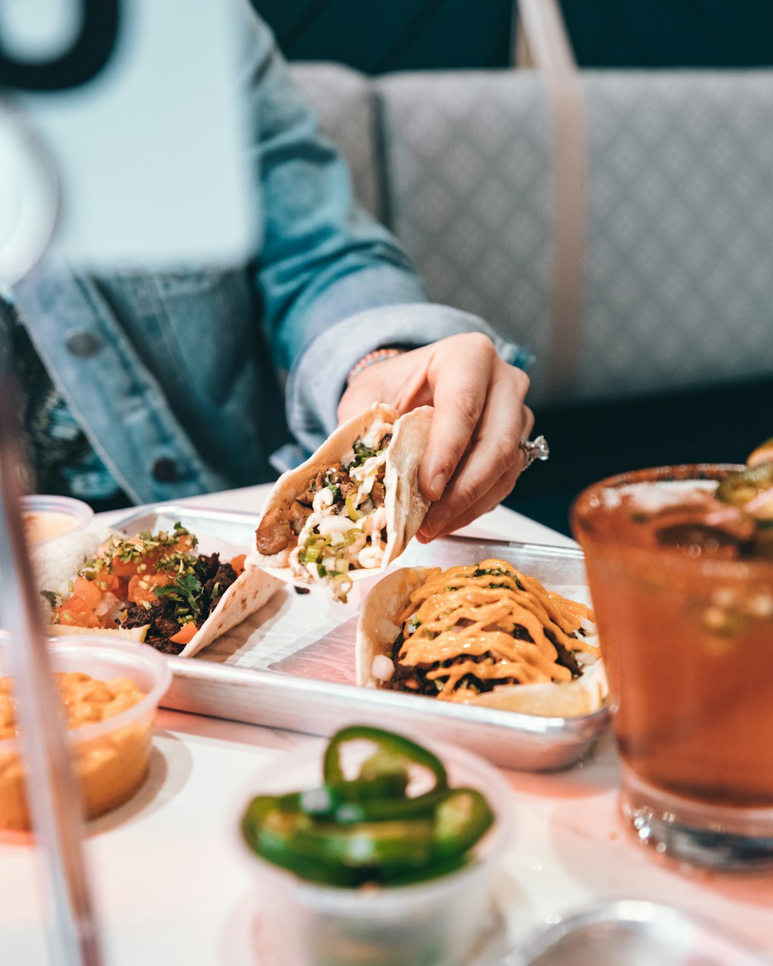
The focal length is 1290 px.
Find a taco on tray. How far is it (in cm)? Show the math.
Location: (481, 640)
Opposite edges: (359, 617), (601, 664)
Span in pixels = √((601 - 359)² + (664 - 617)²) = 247 px
True span ≈ 12.1 cm
Depth = focal length · true span / span in pixels = 1290 · 12.1 / 247 = 63.2 cm
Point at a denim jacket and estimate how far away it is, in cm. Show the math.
Location: (237, 323)
Opposite edges: (99, 450), (353, 207)
Span in pixels = √((353 - 99)² + (450 - 207)²) = 352 px
True span ≈ 29.3 cm
Depth = focal length · true span / span in pixels = 1290 · 29.3 / 352 = 107.4 cm
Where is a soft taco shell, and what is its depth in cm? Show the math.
Location: (502, 697)
Opposite edges: (361, 612), (596, 710)
Span in pixels = √((596 - 361)² + (710 - 612)²) = 255 px
True span ≈ 12.4 cm
Depth = focal length · true span / span in pixels = 1290 · 12.4 / 255 = 62.7 cm
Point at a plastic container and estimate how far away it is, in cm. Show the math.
Location: (52, 516)
Opposite edges: (23, 519), (93, 512)
Span in pixels = √((93 - 23)² + (519 - 512)²) = 70 px
True span ≈ 4.5 cm
Depth = focal length · true span / span in pixels = 1290 · 4.5 / 70 = 82.9 cm
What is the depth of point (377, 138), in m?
1.375
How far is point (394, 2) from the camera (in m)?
1.412
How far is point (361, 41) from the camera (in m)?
1.424
